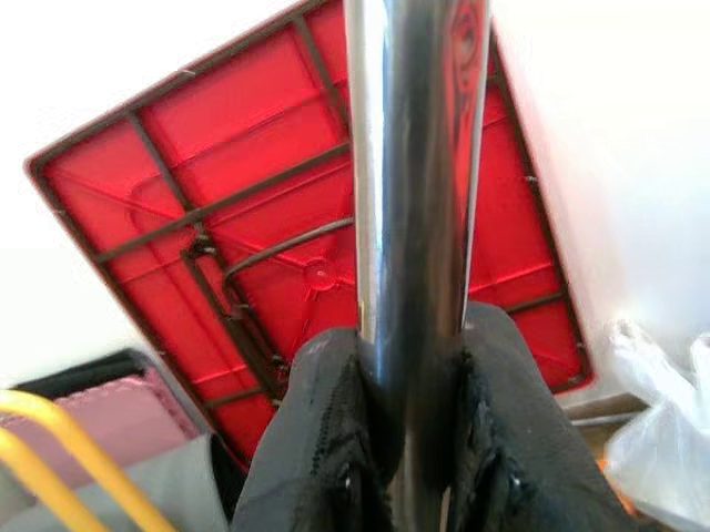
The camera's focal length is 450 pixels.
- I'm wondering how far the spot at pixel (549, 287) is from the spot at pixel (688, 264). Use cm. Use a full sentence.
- The real-world distance between the spot at pixel (688, 264) and the spot at pixel (549, 287) is approximately 28.9cm.
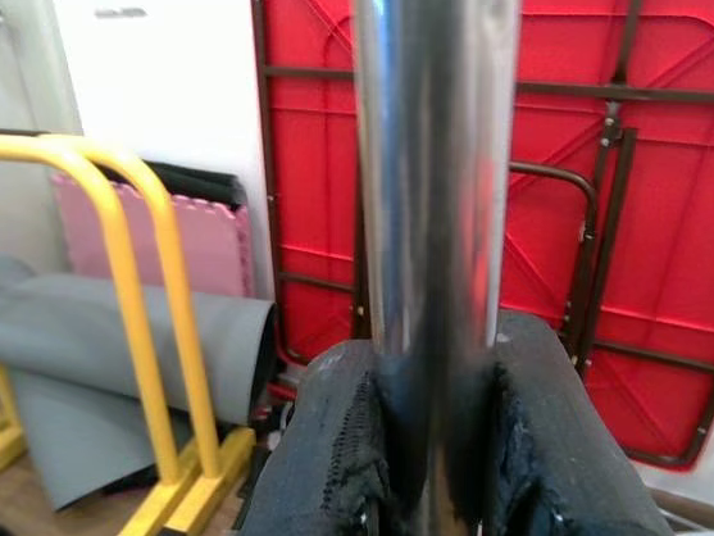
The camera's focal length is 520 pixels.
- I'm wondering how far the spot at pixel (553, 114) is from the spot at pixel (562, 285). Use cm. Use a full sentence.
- The real-world distance between the spot at pixel (562, 285) and the spot at pixel (553, 114) is approximately 28.6cm.
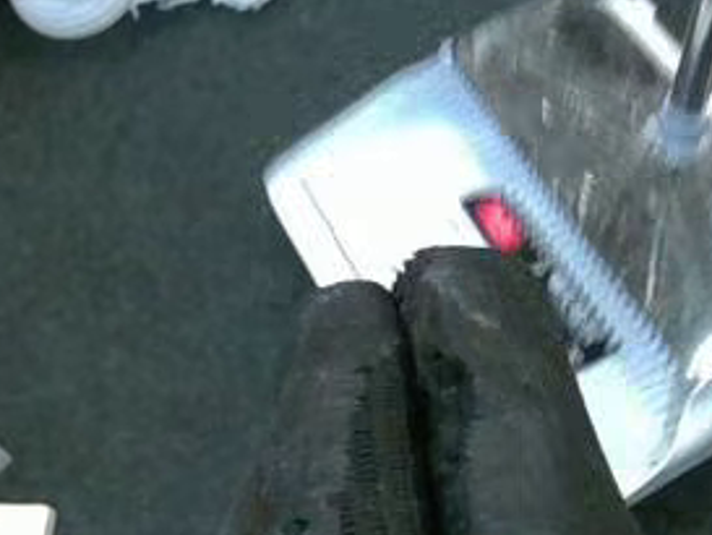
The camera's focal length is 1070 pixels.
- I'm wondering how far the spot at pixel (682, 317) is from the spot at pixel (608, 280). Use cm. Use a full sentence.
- The real-world distance between the spot at pixel (608, 280) and the spot at pixel (682, 317) is approximately 4.0cm.
